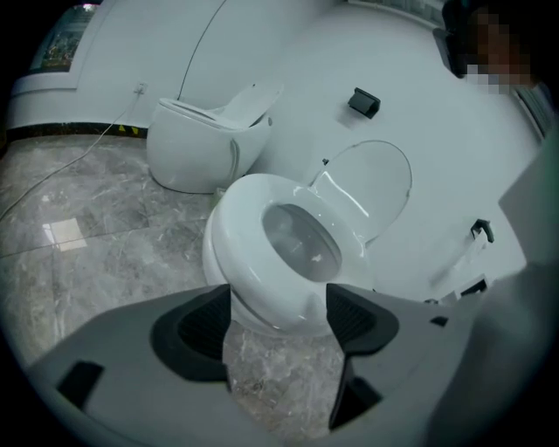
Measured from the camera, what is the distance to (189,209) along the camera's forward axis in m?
0.596

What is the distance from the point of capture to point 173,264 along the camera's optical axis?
38.5cm

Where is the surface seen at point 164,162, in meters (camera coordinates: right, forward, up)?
(-0.526, 0.461, 0.275)

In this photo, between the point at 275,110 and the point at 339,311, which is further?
the point at 275,110

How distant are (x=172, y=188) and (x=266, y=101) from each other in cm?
68.7

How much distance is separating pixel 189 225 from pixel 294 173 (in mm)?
738

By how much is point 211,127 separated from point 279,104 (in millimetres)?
754

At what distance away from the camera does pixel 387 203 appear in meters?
0.417

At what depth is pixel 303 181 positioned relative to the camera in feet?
2.912

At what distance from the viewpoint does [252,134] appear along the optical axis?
605mm

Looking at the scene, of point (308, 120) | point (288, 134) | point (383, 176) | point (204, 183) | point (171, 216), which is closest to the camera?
point (383, 176)

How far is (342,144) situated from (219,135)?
2.319ft

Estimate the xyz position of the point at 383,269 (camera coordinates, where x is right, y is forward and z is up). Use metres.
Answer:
(0.669, 0.692, -0.300)

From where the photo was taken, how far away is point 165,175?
0.514 meters

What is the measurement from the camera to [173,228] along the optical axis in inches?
18.70

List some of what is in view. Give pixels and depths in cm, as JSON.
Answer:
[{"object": "raised lid", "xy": [370, 183], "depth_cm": 44.5}]

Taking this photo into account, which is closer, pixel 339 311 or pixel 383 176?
pixel 339 311

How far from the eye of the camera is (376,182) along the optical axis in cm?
43.5
